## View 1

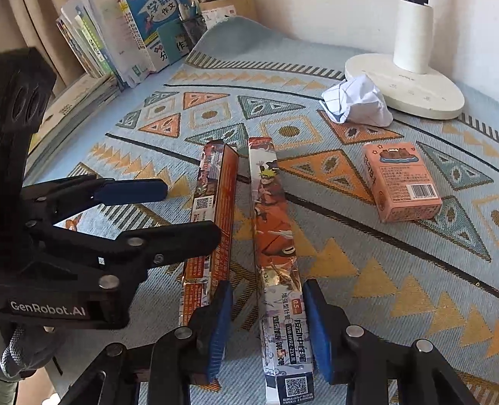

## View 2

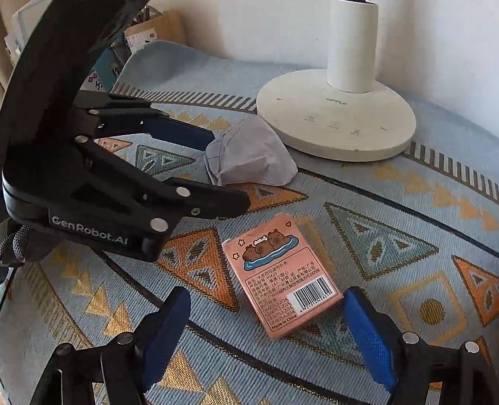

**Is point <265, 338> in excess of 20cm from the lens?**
no

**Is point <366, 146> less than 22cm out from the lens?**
yes

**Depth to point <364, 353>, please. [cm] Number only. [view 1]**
5.7

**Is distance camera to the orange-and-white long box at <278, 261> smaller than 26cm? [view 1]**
yes

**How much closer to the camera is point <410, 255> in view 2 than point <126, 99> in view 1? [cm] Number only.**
26.3

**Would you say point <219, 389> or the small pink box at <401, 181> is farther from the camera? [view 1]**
small pink box at <401, 181>

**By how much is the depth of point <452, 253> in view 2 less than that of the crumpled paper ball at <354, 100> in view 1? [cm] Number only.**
6.1

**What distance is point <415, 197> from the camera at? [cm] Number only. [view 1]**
11.7

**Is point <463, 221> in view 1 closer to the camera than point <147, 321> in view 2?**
no

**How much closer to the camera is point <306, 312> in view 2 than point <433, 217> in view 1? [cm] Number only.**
2.8

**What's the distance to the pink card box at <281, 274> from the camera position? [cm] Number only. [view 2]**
10.9

